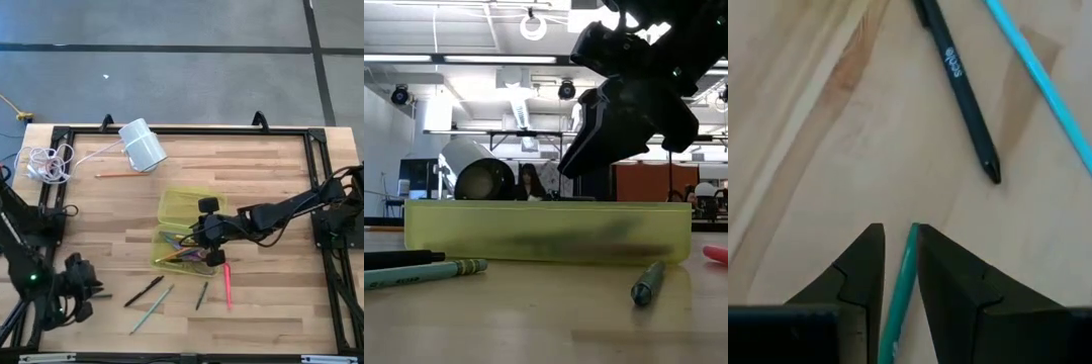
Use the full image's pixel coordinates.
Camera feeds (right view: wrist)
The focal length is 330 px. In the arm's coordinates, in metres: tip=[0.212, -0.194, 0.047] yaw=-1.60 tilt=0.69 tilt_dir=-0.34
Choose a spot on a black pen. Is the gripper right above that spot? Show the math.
Black pen: at (962, 86)
Going straight down, the gripper lands at: (869, 255)
Offset right in the image: about 0.051 m
Offset up in the image: about 0.094 m
Image right, in the arm's axes = (cos(yaw), sin(yaw)) = (cos(-1.60), sin(-1.60)) = (-0.029, -1.000)
Image up, in the arm's axes = (-sin(yaw), cos(yaw)) = (1.000, -0.029)
Move = offset right * image right + offset up * image up = 0.051 * (-0.029, -1.000) + 0.094 * (1.000, -0.029) = (0.093, -0.054) m
Target = tip + move = (0.212, -0.194) + (0.093, -0.054) = (0.305, -0.248) m
Length of the move = sqrt(0.093^2 + (-0.054)^2) = 0.108 m
Lined up (within 0.02 m)? 0.108 >= 0.02, so no
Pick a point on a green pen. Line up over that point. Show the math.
Green pen: at (898, 293)
Going straight down, the gripper lands at: (869, 255)
Offset right in the image: about 0.015 m
Offset up in the image: about -0.018 m
Image right, in the arm's axes = (cos(yaw), sin(yaw)) = (cos(-1.60), sin(-1.60)) = (-0.029, -1.000)
Image up, in the arm's axes = (-sin(yaw), cos(yaw)) = (1.000, -0.029)
Move = offset right * image right + offset up * image up = 0.015 * (-0.029, -1.000) + (-0.018) * (1.000, -0.029) = (-0.018, -0.014) m
Target = tip + move = (0.212, -0.194) + (-0.018, -0.014) = (0.194, -0.208) m
Length of the move = sqrt((-0.018)^2 + (-0.014)^2) = 0.023 m
Lined up before the move (within 0.02 m)? 0.023 >= 0.02, so no
